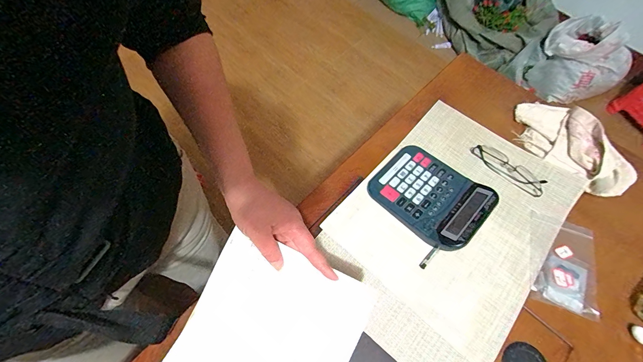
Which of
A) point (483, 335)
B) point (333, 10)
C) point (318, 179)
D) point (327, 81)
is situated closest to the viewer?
point (483, 335)

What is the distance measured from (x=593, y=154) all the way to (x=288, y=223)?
53.0 centimetres

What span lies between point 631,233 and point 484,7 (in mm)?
1450

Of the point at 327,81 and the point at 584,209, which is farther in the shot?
the point at 327,81

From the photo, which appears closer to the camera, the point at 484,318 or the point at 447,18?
the point at 484,318

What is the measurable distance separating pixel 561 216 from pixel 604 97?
4.553ft

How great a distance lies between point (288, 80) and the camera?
161.2 centimetres

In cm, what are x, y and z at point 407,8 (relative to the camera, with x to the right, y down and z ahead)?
(48.3, -96.2, 174.4)

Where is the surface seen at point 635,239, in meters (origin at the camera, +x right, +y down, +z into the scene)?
(0.504, 0.093, 0.502)

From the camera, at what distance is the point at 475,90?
2.154 ft

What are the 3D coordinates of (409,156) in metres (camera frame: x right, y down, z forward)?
(0.155, -0.043, 0.553)

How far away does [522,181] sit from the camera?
54.6 centimetres

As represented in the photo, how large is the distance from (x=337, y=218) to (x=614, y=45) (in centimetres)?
157.3

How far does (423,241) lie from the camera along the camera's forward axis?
19.59 inches

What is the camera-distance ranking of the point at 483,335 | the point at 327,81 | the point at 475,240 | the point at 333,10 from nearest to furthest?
the point at 483,335
the point at 475,240
the point at 327,81
the point at 333,10

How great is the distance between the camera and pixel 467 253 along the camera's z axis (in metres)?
0.487

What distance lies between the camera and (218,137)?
38.4 centimetres

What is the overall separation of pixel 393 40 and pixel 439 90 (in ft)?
4.229

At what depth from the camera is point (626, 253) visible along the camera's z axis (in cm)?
49.1

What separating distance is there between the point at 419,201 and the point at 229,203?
0.306 m

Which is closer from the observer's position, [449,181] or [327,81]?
[449,181]

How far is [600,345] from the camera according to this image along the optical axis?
0.434 meters

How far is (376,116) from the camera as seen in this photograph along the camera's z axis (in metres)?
1.533
